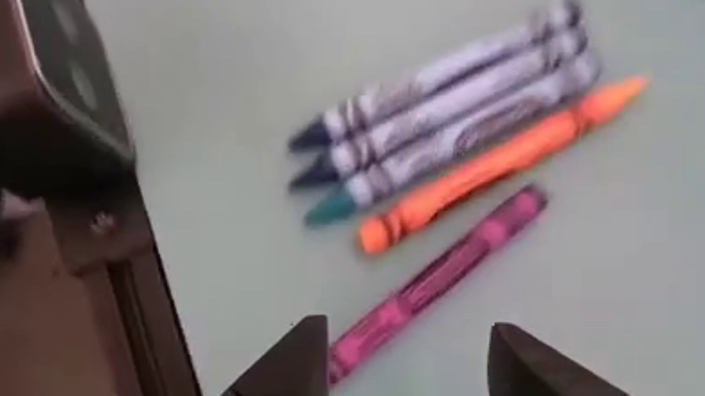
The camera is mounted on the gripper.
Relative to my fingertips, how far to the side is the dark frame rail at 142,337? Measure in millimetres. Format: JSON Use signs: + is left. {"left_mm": 66}
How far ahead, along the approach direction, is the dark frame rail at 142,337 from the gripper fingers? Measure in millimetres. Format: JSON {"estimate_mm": 33}
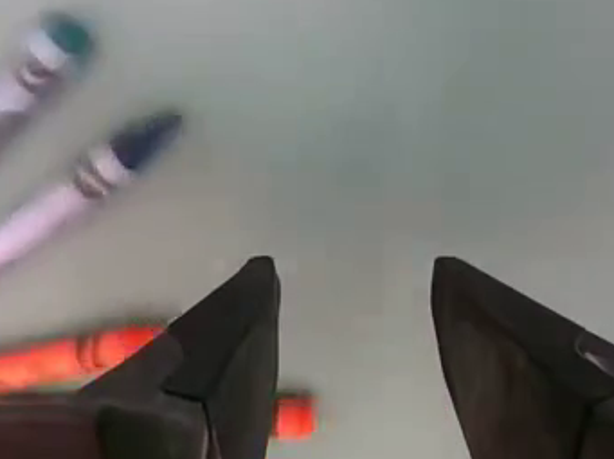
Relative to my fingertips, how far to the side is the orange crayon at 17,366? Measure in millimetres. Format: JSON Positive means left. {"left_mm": 75}
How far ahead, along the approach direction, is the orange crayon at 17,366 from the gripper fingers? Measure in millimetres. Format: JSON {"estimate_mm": 14}
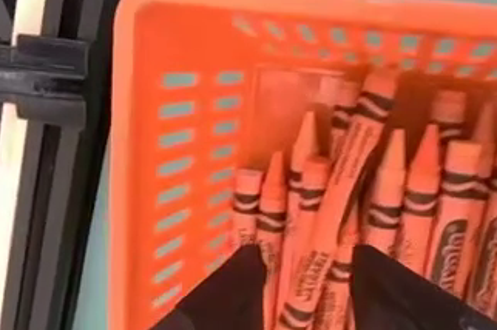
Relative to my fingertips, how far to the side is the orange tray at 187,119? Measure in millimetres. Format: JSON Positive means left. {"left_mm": 29}
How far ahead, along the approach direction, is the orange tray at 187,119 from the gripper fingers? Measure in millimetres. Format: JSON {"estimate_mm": 27}
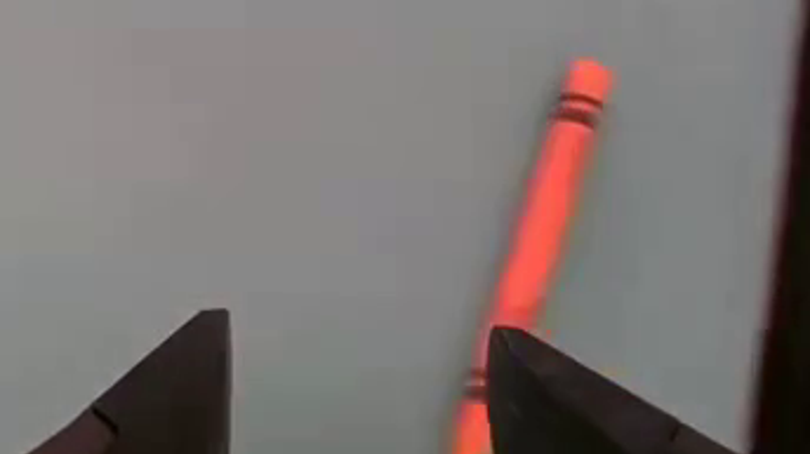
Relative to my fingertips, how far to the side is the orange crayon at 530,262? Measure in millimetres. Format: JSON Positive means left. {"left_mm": -33}
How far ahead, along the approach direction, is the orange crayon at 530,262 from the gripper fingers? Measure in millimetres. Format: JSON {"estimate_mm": 37}
